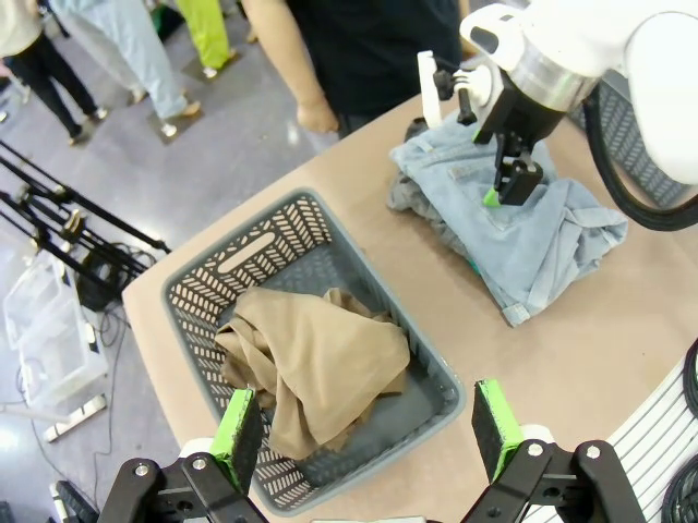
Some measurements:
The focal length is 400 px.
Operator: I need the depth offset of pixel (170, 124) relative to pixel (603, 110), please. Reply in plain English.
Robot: Something like 57.6 inches.
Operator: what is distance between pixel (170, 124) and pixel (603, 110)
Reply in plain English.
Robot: Around 81.2 inches.
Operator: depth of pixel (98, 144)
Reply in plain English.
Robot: 83.6 inches from the camera.
